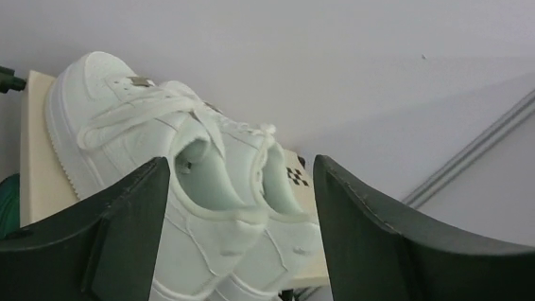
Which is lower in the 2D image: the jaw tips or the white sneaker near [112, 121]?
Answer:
the jaw tips
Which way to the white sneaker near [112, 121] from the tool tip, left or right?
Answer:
left
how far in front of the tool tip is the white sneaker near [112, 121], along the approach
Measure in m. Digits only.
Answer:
0.108
